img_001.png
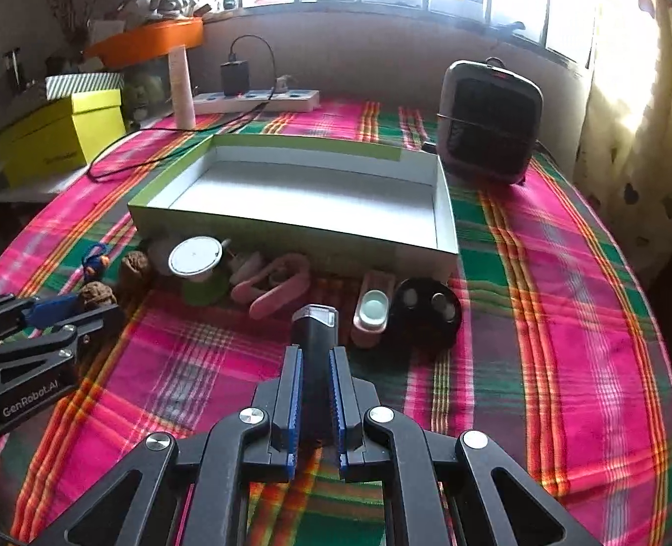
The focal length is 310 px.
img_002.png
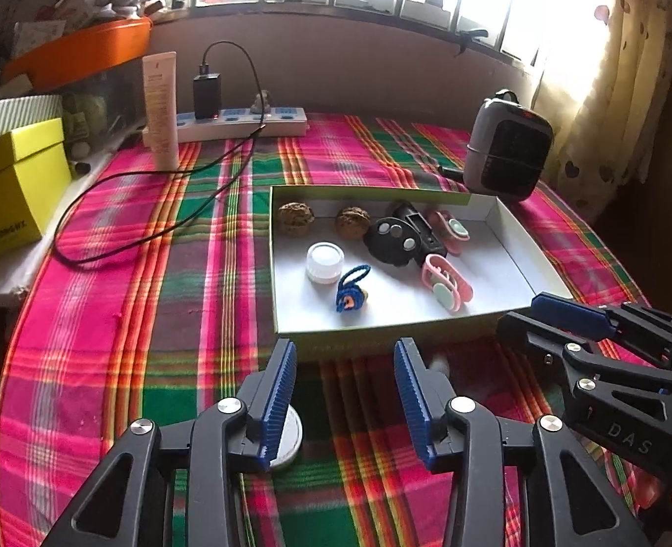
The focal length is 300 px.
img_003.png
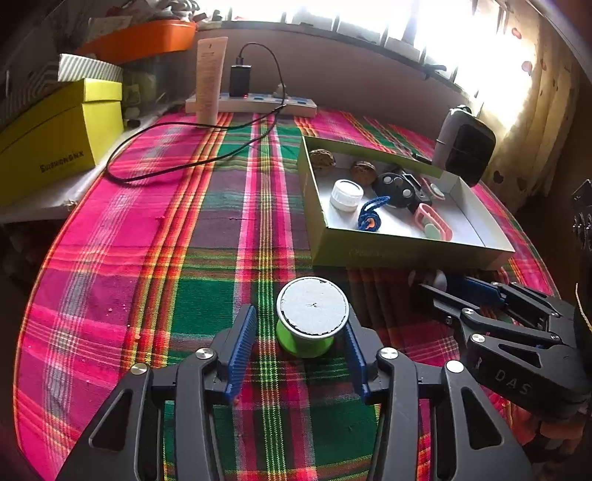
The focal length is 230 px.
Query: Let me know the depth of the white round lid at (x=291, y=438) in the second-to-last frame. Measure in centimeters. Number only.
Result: 12.2
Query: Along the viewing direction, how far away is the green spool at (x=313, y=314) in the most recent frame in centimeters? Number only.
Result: 10.0
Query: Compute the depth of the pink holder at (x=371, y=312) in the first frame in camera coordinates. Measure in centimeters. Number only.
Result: 15.6
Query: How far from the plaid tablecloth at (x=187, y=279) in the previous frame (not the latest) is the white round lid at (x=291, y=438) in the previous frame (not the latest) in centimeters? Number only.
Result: 14.6
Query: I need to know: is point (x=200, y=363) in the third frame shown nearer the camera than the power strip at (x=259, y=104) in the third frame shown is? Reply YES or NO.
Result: YES
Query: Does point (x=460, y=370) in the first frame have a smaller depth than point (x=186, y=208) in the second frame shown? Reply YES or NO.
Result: YES
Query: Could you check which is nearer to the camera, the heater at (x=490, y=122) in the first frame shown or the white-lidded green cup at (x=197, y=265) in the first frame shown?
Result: white-lidded green cup
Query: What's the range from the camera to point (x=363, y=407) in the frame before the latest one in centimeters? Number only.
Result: 16.6
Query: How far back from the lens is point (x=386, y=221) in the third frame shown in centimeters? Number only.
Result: 20.4
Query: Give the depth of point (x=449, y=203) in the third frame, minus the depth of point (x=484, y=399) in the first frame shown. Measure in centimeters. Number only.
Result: 12.0
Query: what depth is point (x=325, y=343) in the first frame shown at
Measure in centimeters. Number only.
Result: 12.5
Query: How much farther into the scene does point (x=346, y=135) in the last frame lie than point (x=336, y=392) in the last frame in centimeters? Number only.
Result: 24.6
